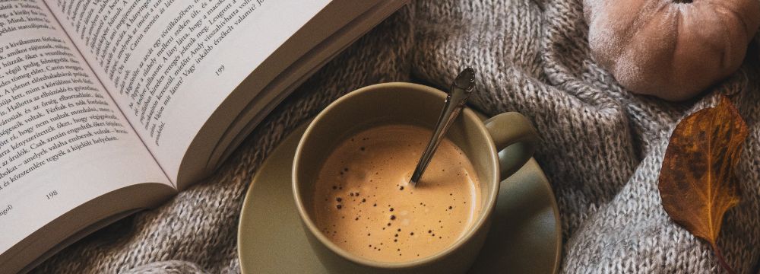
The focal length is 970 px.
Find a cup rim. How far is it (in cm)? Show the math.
Position in the image: (413, 262)
Opposite edges: (292, 186), (499, 181)
Apparent span = √((499 − 292)² + (186 − 181)²) = 207 px
Physical span ≈ 9.0 cm
Depth = focal length × physical span / apparent span = 970 × 9.0 / 207 = 42.2 cm
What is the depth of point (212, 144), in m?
0.49
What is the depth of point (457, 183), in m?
0.47
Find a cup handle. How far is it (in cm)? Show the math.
Position in the image: (512, 141)
Opposite edges: (508, 112), (516, 170)
Apparent span = √((516 − 508)² + (170 − 112)²) = 59 px
Physical span ≈ 2.7 cm
Depth = focal length × physical span / apparent span = 970 × 2.7 / 59 = 44.4 cm
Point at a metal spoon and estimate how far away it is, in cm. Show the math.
Position in the image: (447, 117)
Opposite edges: (412, 186), (471, 68)
Apparent span = √((471 − 412)² + (186 − 68)²) = 132 px
Physical span ≈ 6.1 cm
Depth = focal length × physical span / apparent span = 970 × 6.1 / 132 = 44.8 cm
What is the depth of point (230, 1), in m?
0.48
